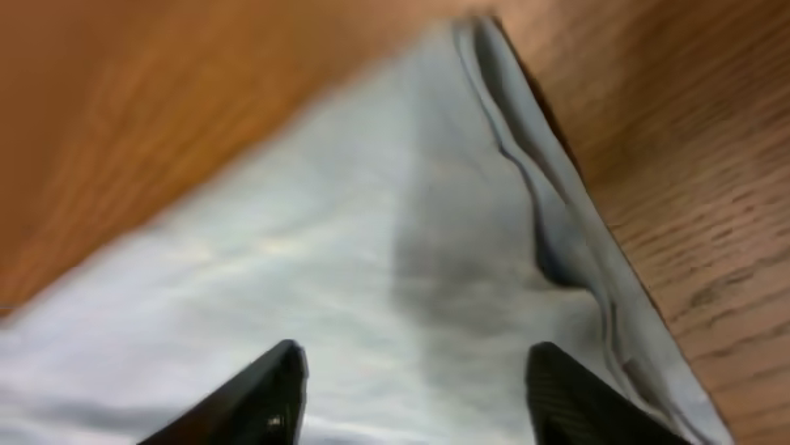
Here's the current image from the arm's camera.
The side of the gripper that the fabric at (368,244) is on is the left.
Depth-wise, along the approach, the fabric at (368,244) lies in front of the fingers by fifty-six millimetres.
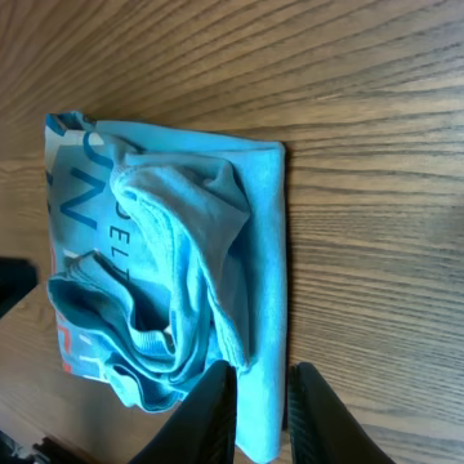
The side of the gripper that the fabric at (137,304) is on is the left.
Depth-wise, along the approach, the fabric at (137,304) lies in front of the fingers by one hundred fifty-eight millimetres.
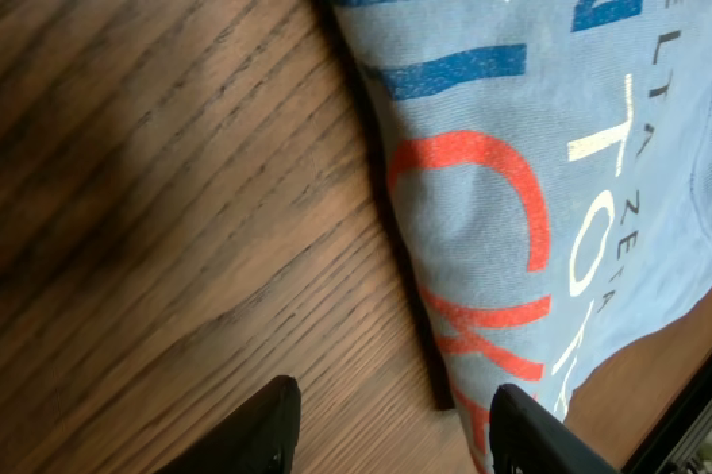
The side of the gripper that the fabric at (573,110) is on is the right.
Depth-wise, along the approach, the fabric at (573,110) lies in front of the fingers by fifty-three millimetres.
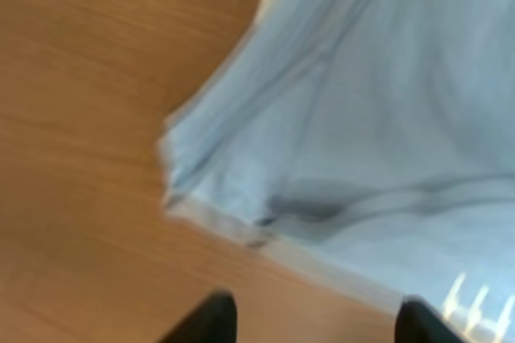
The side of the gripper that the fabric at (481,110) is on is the right.
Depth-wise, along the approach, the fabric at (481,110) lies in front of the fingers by one hundred twenty-one millimetres.
